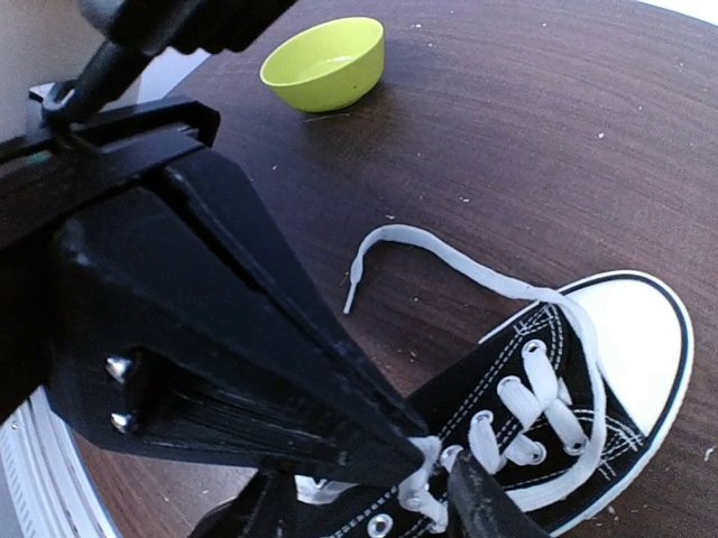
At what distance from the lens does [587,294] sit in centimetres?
13.8

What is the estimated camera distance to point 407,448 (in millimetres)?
73

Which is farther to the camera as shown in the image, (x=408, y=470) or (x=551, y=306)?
(x=551, y=306)

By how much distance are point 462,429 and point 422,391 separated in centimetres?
2.6

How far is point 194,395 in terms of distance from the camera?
6.5 centimetres

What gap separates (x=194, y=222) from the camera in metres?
0.06

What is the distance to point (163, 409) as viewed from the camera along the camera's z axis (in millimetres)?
65

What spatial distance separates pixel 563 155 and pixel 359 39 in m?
0.21

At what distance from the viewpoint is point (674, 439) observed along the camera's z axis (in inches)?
4.78

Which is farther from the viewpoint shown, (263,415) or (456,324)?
(456,324)

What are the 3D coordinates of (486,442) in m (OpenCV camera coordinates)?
(0.040, 0.058, 0.113)

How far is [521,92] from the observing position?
0.26m

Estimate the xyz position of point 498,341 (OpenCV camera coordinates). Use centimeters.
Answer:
(5.5, 3.0, 14.7)

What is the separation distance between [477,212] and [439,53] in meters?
0.20

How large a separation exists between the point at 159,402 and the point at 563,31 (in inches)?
16.36

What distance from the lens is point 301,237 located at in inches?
9.91

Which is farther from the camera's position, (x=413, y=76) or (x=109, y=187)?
(x=413, y=76)

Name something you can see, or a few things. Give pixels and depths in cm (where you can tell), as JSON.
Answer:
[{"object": "pinched lace", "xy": [424, 473]}, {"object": "lime green bowl", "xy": [323, 62], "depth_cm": 33.6}]
